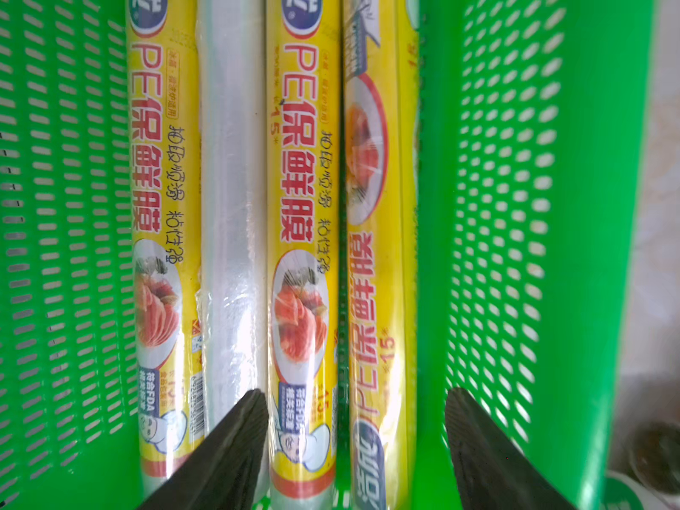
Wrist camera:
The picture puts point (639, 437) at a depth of 0.173m.
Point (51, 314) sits 0.152m from the camera.
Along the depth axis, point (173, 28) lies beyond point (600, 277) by 0.054m.
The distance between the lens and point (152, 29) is 0.138m.
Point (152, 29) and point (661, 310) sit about 0.317m from each other.
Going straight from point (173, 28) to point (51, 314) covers 0.147m.
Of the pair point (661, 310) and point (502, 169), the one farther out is point (661, 310).
